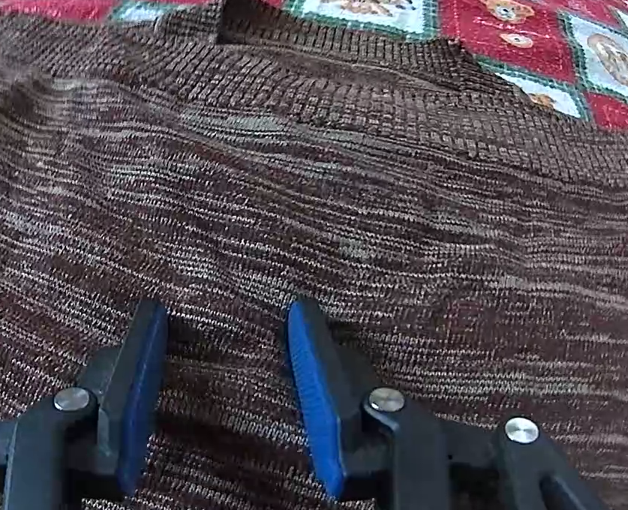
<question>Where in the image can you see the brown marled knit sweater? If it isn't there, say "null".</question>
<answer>(257, 202)</answer>
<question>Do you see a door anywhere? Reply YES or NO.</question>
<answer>NO.</answer>
